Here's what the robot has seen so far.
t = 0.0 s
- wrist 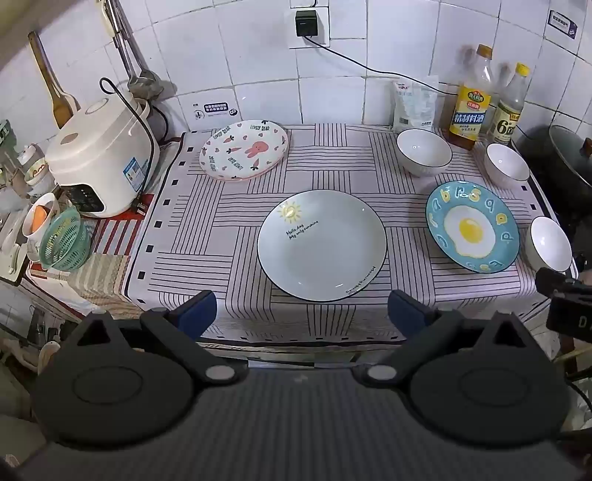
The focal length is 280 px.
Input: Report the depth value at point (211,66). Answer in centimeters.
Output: 50.8 centimetres
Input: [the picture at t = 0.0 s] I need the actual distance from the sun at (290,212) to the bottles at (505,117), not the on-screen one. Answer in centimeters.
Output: 53.1 centimetres
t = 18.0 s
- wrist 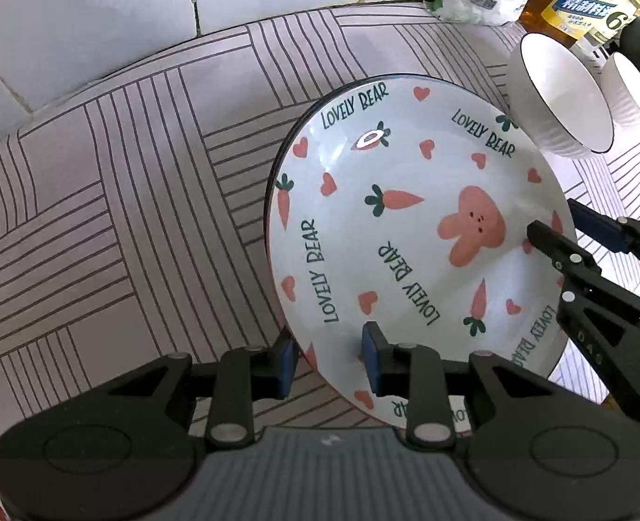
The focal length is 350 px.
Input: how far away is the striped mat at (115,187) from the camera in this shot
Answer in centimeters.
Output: 18.5 centimetres
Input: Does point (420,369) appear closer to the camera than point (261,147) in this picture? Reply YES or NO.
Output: YES
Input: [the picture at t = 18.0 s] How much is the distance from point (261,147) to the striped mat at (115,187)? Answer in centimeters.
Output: 9.6 centimetres
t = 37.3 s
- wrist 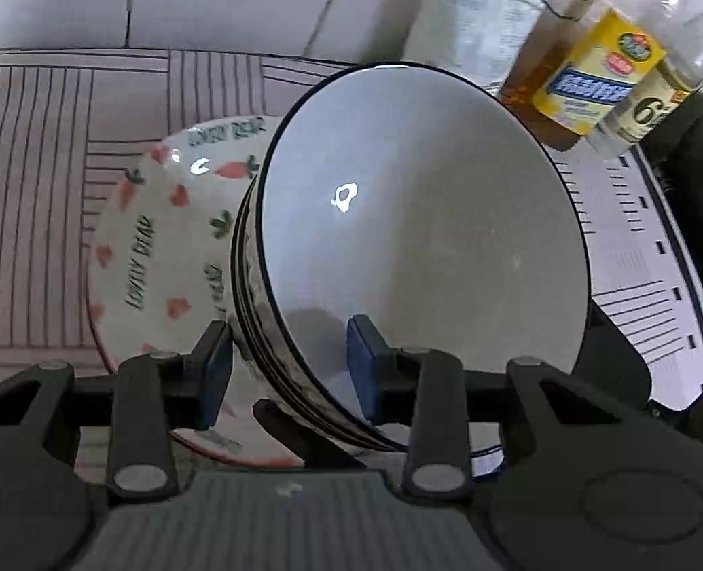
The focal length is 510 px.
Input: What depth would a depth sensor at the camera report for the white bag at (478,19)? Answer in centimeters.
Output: 33.3 centimetres
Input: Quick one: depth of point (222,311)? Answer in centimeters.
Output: 26.1 centimetres
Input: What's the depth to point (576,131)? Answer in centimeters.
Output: 44.1 centimetres
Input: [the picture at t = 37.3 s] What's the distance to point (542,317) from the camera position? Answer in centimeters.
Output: 16.2 centimetres
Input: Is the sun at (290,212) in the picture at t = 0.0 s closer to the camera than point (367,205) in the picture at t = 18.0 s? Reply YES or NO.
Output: NO
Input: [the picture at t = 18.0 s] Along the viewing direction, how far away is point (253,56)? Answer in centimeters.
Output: 21.0 centimetres
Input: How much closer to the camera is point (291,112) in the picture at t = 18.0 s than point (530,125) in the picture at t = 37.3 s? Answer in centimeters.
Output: 24.0 centimetres
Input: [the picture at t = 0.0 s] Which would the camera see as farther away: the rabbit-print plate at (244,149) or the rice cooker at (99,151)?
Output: The rabbit-print plate
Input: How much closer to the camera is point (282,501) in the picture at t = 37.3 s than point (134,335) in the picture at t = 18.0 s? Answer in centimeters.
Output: 11.8 centimetres
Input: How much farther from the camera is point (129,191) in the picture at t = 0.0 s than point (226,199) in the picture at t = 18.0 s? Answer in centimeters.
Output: 29.3 centimetres
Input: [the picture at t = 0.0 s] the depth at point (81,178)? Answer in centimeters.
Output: 39.8 centimetres
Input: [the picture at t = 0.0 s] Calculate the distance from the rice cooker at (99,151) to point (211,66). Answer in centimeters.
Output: 29.9 centimetres
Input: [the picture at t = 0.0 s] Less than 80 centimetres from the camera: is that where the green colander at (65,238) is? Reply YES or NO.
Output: YES
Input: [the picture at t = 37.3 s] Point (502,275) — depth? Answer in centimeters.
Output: 17.1 centimetres
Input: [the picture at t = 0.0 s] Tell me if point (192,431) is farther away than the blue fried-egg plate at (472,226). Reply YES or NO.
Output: NO
